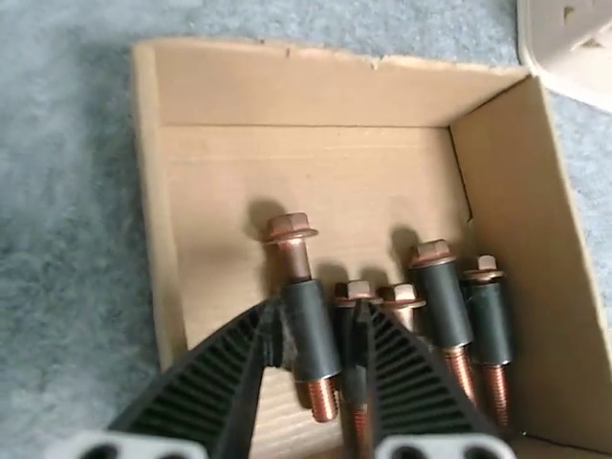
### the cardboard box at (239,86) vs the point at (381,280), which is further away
Looks like the point at (381,280).

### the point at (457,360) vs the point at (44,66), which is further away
Looks like the point at (457,360).

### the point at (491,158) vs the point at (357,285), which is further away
Looks like the point at (491,158).

